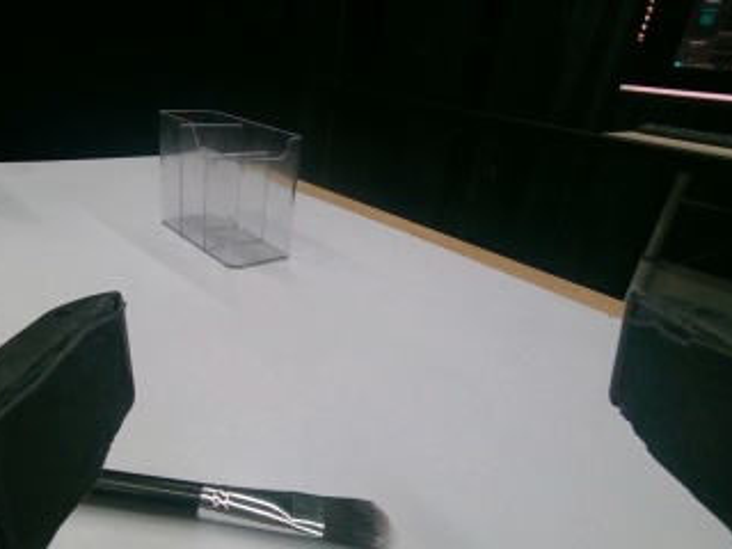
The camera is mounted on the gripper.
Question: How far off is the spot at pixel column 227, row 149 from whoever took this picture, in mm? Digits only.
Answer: 431

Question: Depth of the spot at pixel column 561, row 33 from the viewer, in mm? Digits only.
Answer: 1964

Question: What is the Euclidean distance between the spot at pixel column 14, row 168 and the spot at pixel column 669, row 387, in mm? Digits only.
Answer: 652

